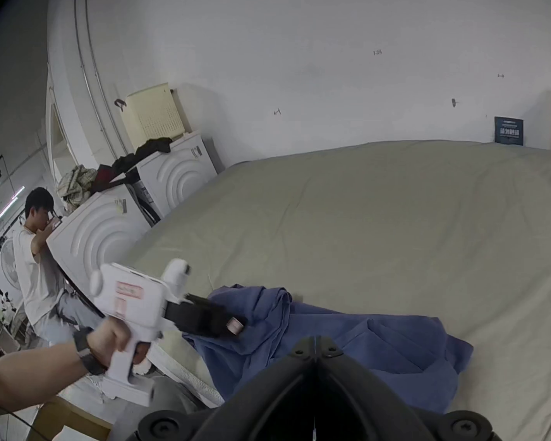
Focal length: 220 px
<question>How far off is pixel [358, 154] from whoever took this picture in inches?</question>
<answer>35.1 inches</answer>
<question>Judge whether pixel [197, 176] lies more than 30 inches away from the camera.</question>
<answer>yes</answer>
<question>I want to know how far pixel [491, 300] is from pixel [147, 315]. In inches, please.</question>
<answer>19.0 inches</answer>
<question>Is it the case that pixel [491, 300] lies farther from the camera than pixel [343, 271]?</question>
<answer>no</answer>
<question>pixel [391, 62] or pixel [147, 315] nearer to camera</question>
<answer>pixel [147, 315]</answer>
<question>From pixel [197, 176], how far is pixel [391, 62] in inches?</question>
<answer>53.7 inches</answer>
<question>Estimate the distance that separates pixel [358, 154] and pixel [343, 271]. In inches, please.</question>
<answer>26.9 inches</answer>
